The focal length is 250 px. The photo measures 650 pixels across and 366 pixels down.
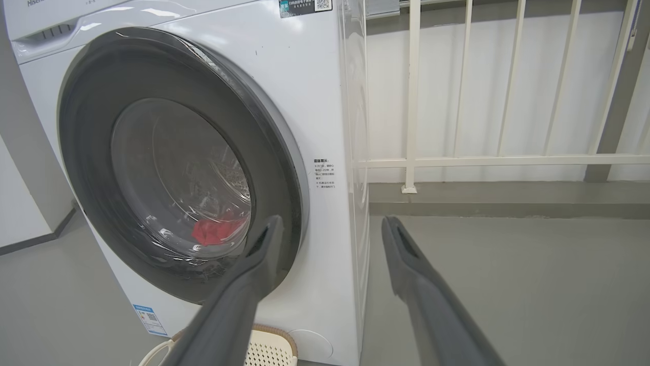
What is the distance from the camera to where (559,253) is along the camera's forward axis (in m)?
0.86

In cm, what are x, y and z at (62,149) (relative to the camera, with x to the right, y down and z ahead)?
(-47.8, -6.2, 43.6)

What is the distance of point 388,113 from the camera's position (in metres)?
1.32

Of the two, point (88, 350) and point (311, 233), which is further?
point (88, 350)

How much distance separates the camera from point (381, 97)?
1311 mm

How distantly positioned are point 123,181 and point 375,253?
2.682ft

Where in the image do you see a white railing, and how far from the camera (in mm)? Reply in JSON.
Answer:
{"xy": [508, 162], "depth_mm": 1187}

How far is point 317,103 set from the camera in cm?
35.3

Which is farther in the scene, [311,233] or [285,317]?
[285,317]

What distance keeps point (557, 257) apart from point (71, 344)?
1.62 m

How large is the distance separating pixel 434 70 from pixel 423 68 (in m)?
0.05

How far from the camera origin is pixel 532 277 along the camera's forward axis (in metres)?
0.77

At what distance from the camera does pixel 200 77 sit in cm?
32.5

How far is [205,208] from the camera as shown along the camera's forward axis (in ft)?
1.79

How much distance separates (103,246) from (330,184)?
0.59 meters

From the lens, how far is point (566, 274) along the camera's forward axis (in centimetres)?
76.1

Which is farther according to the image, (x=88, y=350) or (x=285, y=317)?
(x=88, y=350)

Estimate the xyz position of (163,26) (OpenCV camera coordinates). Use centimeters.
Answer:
(-22.9, -22.2, 36.0)
